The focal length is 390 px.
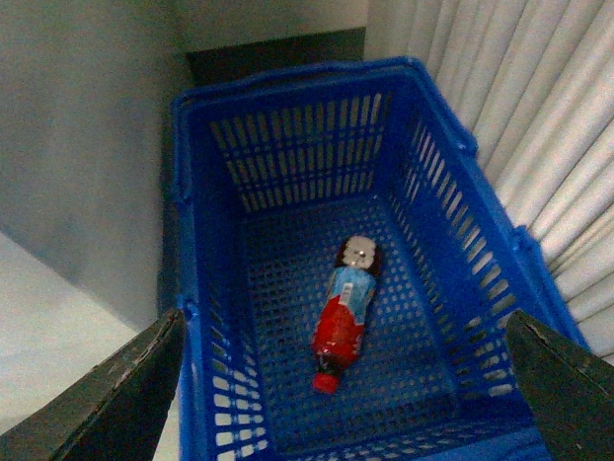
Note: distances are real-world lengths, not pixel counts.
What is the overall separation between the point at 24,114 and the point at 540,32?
0.387 metres

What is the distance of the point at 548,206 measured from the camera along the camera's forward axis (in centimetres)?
35.1

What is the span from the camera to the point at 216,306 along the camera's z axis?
0.417 m

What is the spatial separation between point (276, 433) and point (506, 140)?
0.451 metres

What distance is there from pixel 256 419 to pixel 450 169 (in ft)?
1.300

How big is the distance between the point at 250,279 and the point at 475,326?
1.102 ft

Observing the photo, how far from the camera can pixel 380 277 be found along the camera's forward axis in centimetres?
62.1

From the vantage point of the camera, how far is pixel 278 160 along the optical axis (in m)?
0.599

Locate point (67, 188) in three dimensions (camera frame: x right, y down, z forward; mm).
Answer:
(-165, -29, 270)

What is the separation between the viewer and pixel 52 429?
6.2 centimetres

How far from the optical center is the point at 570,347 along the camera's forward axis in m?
0.082

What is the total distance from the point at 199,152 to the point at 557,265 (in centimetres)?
40.5

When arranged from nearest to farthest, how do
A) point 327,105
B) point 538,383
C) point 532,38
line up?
1. point 538,383
2. point 532,38
3. point 327,105

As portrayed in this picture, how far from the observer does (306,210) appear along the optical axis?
0.690 m

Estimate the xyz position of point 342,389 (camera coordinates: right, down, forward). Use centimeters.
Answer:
(4.8, 21.9, 53.6)

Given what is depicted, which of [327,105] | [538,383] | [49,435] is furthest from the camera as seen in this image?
[327,105]

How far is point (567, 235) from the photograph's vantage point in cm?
33.7

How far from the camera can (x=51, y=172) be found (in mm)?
254

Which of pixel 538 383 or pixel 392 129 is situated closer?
pixel 538 383

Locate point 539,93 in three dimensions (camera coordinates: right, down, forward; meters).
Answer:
(0.203, -0.120, 0.341)

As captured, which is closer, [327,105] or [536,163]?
[536,163]

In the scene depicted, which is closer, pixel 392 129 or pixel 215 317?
pixel 215 317

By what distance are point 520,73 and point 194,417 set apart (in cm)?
41.3
